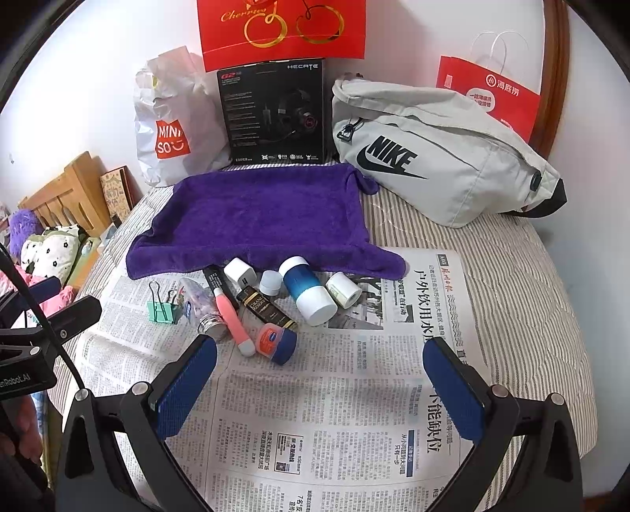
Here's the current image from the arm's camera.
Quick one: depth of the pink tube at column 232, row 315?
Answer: roughly 0.245m
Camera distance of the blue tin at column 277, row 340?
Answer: roughly 0.222m
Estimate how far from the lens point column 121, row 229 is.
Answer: roughly 0.387m
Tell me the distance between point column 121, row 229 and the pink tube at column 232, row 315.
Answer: roughly 0.388m
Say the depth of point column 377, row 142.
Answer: roughly 0.370m
